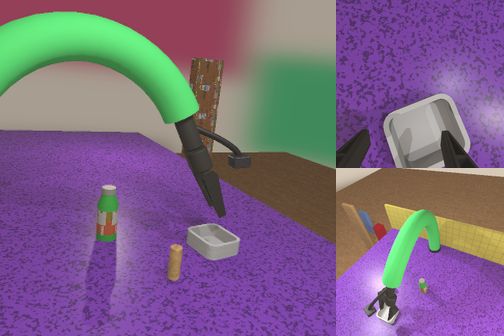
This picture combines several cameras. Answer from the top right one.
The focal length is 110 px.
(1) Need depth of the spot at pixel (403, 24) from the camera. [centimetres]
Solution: Close to 19.5 centimetres.
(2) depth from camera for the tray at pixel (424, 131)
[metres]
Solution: I'd say 0.169 metres.
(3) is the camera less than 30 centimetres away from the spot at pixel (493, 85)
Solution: Yes
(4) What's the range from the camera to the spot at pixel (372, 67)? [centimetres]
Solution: Roughly 18.1 centimetres.
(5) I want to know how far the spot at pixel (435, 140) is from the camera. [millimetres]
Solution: Roughly 169 millimetres from the viewpoint.
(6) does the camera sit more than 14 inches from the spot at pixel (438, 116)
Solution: No
